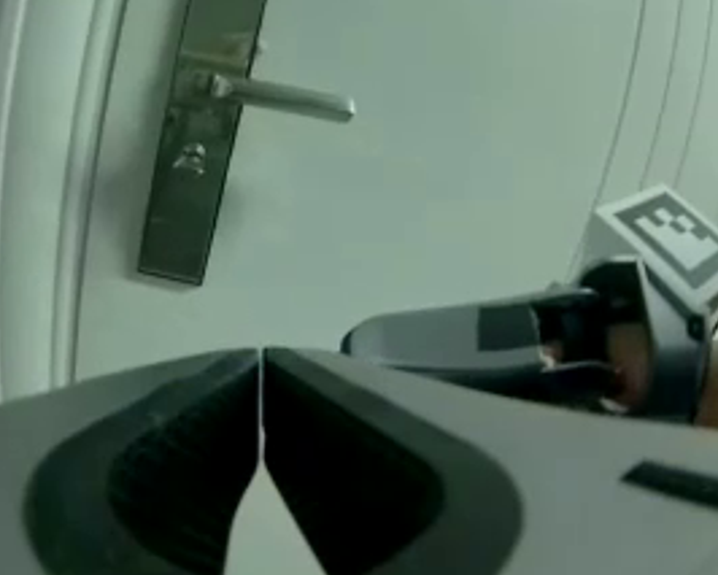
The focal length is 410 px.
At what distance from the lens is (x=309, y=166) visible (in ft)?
1.247

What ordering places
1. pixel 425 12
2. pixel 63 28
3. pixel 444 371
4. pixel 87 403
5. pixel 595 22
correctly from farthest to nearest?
pixel 595 22
pixel 425 12
pixel 63 28
pixel 444 371
pixel 87 403

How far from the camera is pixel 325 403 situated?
0.299ft

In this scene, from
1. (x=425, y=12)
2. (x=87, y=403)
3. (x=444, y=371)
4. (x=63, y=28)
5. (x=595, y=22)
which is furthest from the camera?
(x=595, y=22)

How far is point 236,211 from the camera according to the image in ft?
1.255

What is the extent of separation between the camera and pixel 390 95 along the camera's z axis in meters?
0.367

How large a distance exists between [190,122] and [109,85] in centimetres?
8.7

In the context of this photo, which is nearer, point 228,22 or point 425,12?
point 228,22

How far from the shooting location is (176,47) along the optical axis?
288 millimetres

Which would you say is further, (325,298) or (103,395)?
(325,298)

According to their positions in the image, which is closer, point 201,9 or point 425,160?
point 201,9

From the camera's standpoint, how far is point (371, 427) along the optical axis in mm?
81

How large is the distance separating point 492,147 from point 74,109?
428mm

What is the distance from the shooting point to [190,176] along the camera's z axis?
1.121 feet

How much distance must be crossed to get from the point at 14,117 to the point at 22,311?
21.7 cm

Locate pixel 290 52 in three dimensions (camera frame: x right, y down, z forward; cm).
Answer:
(-5.6, -20.9, 32.1)

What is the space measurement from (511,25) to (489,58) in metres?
0.044

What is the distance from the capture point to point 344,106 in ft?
0.977

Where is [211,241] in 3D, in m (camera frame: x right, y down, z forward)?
(-0.145, -0.041, 0.390)

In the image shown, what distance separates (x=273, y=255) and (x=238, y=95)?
0.182m

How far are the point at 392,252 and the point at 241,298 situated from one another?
169 millimetres

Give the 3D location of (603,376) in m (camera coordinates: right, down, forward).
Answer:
(0.105, 0.042, 0.178)

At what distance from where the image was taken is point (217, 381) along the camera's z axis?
91 mm
